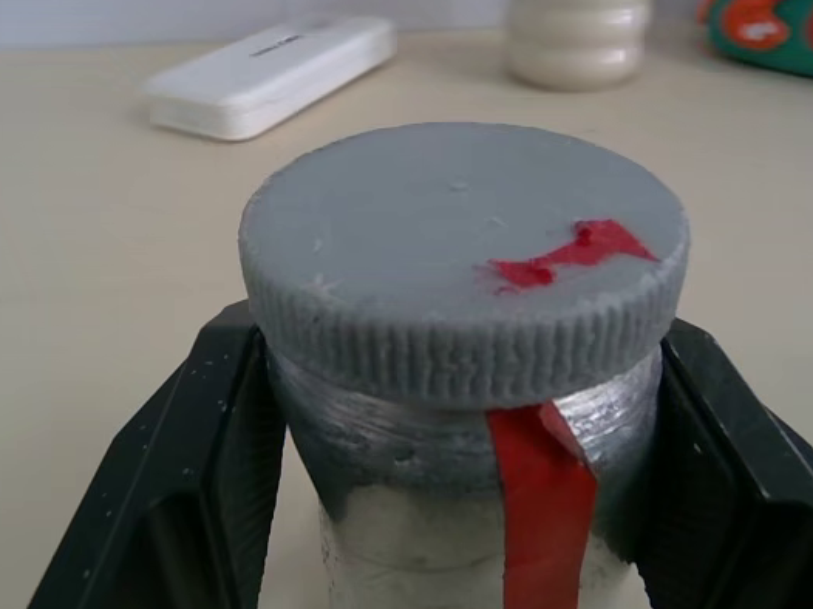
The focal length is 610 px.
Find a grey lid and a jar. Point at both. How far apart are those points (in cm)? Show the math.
Grey lid: pixel (371, 240), depth ≈ 6.3 cm
Jar: pixel (422, 347), depth ≈ 5.4 cm
Difference in the image plane ≈ 1.1 cm
Depth difference = 6.3 − 5.4 = 0.9 cm
Straight-line distance = √(difference in the image plane² + depth difference²) = √(1.1² + 0.9²) = 1.4 cm
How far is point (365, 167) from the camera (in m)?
0.077
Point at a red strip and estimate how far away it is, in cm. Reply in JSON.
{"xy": [549, 487], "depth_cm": 6.0}
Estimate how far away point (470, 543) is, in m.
0.063
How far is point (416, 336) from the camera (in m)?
0.054
